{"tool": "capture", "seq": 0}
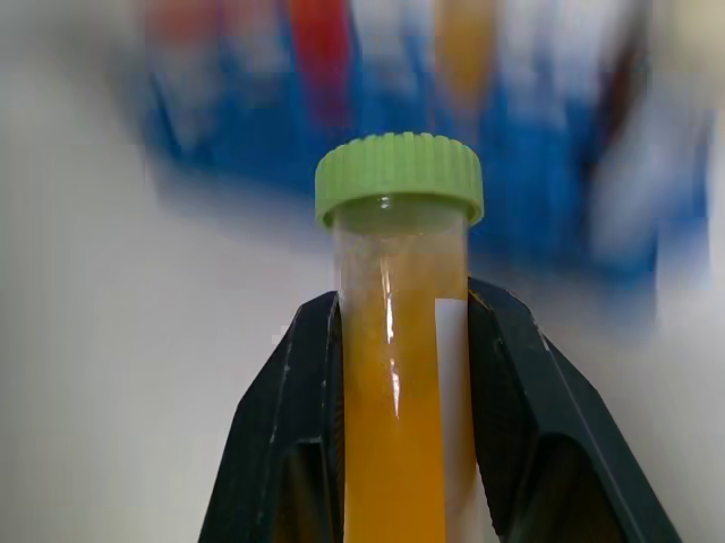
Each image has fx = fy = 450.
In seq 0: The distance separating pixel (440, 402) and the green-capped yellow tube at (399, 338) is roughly 13 millimetres.
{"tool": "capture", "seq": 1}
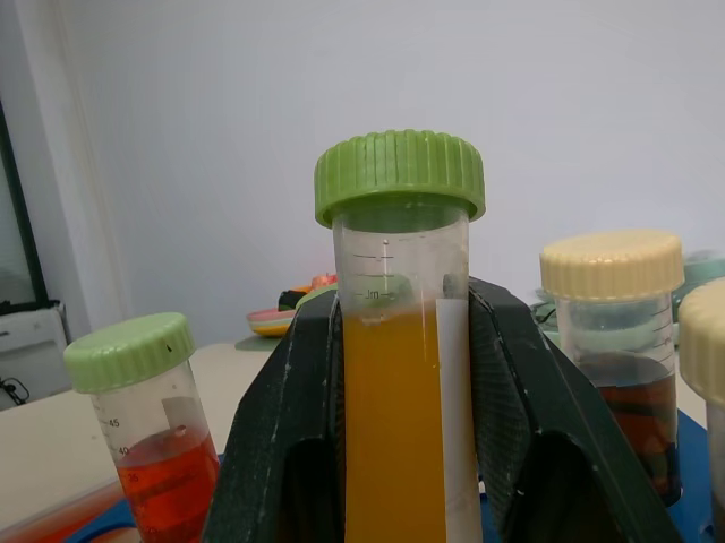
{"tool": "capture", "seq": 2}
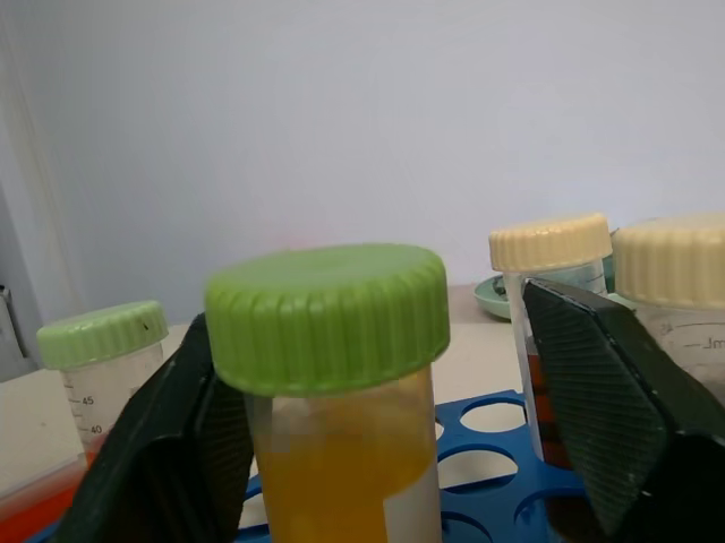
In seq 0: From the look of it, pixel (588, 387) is 63 millimetres from the camera.
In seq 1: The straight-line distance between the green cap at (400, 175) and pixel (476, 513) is 64 millimetres.
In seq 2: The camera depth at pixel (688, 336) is 90 millimetres.
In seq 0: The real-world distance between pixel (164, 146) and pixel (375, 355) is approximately 166 millimetres.
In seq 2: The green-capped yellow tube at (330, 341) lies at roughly 56 millimetres from the camera.
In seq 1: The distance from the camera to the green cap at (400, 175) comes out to 72 millimetres.
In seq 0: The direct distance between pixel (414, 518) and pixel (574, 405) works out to 34 millimetres.
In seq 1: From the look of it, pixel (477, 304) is 81 millimetres from the camera.
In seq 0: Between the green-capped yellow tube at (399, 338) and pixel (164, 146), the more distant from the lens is pixel (164, 146).
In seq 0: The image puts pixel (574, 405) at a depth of 60 millimetres.
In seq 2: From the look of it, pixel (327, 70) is 743 millimetres from the camera.
